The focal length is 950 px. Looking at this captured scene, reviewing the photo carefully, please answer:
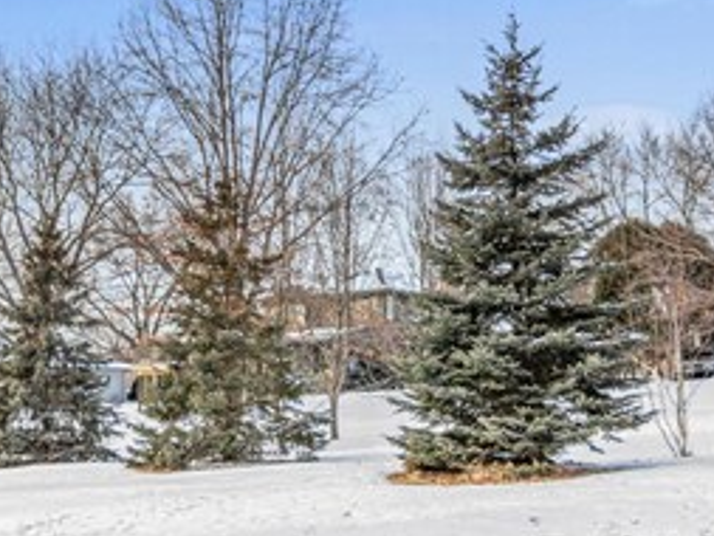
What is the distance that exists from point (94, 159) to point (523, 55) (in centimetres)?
1666

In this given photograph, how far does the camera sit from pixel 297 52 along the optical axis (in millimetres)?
23344

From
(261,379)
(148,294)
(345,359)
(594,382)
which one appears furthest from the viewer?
(148,294)

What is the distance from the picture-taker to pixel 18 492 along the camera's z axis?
12506 mm

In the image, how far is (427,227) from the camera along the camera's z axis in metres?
26.8

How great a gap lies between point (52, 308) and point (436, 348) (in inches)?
358

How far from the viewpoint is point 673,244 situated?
26.3 metres

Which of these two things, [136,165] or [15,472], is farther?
[136,165]

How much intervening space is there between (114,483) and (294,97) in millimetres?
12664

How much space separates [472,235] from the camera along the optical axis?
40.0ft

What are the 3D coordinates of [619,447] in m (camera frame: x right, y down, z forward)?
(4.50, 3.07, 15.95)

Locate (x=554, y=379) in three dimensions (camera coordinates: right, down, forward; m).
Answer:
(2.50, 1.42, 11.87)

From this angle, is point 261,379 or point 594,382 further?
point 261,379

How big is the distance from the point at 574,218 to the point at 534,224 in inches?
23.7

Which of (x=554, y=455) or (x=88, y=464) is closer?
(x=554, y=455)

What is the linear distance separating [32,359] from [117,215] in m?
8.97

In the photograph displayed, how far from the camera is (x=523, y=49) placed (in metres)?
12.6

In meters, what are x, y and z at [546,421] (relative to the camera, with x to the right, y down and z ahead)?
(2.32, 1.89, 11.45)

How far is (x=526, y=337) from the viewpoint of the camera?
38.6ft

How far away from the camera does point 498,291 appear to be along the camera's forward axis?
11941 mm

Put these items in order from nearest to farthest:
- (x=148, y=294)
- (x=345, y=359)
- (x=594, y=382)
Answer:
(x=594, y=382) → (x=345, y=359) → (x=148, y=294)

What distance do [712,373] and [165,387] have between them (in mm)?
27441

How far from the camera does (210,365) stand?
15304 mm
